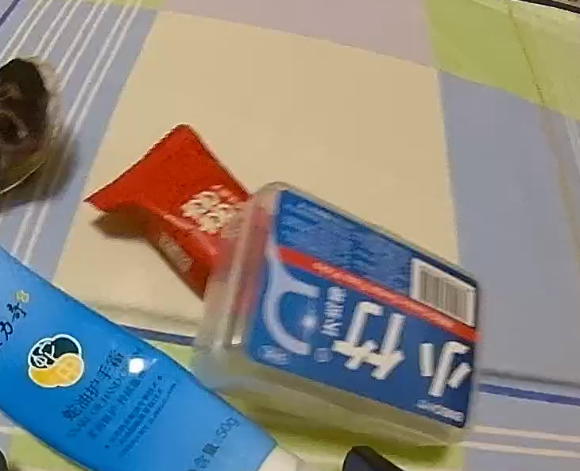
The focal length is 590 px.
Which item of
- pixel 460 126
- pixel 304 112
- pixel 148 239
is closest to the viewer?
pixel 148 239

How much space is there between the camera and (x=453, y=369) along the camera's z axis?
0.165m

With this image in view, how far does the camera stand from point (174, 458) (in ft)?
0.475

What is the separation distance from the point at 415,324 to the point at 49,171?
139 millimetres

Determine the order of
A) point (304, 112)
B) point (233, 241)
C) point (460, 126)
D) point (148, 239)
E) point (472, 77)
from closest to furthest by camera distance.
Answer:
1. point (233, 241)
2. point (148, 239)
3. point (304, 112)
4. point (460, 126)
5. point (472, 77)

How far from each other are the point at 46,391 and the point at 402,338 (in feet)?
0.331

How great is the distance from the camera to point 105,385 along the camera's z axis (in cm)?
15.5

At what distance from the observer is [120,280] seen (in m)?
0.188

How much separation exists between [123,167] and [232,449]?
0.116m

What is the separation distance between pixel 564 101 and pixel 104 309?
28.8cm

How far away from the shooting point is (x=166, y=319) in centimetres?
18.5

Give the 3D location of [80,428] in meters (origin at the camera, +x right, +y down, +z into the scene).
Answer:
(-0.057, 0.053, 0.149)

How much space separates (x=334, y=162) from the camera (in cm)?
24.2

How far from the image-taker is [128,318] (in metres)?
0.181

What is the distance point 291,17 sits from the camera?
29.6 centimetres

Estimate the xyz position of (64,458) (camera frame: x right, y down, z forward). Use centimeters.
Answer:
(-6.3, 6.3, 15.2)

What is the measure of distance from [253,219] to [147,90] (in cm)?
11.2

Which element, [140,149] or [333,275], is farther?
[140,149]

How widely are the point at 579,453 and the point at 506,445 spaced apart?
3.6 cm

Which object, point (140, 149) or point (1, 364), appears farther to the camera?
point (140, 149)

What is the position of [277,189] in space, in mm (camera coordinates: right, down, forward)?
(-3, -12, 158)

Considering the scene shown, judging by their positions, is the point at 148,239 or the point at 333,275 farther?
the point at 148,239

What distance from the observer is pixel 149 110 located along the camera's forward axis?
0.234 m
